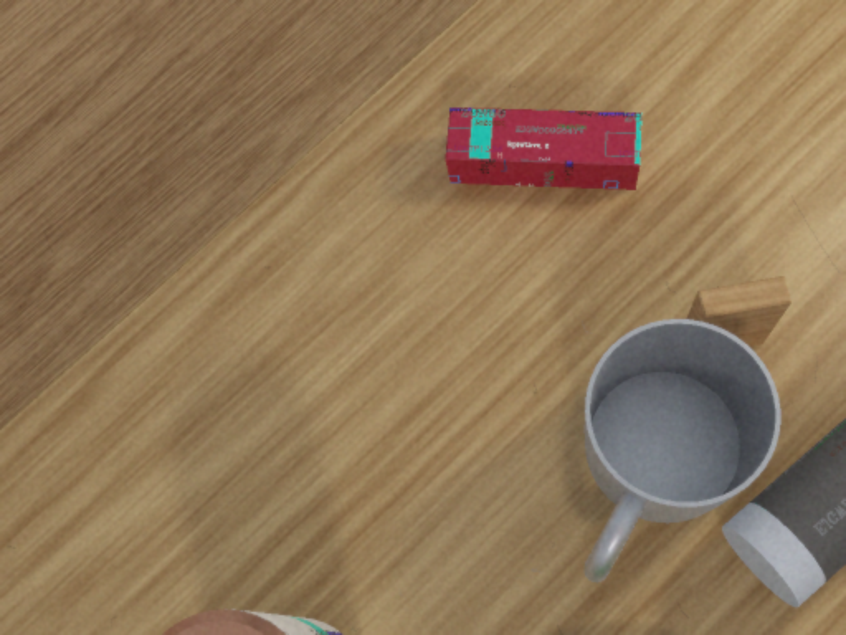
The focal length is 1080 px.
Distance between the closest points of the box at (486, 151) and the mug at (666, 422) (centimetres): 8.9 cm
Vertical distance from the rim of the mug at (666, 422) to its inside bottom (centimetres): 7.2 cm
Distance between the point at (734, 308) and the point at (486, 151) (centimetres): 14.2 cm
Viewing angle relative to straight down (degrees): 18°
